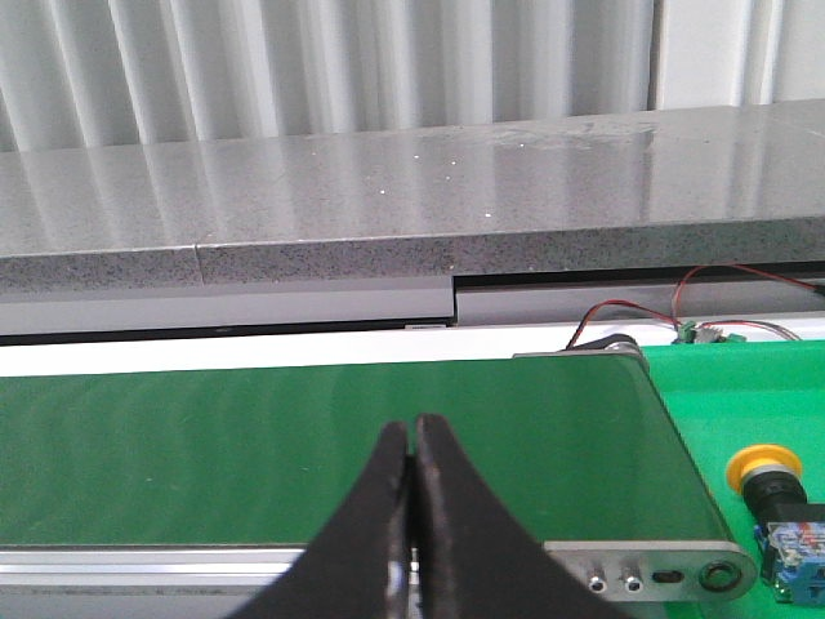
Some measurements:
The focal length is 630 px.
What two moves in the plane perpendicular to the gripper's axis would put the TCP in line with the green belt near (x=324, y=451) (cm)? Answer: 4.7 centimeters left and 11.7 centimeters down.
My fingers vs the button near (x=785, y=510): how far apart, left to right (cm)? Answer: 18.1 centimeters right.
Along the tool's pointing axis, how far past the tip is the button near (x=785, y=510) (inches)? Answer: 6.3 inches.
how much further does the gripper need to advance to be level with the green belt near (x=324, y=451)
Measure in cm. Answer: 17.5 centimeters.
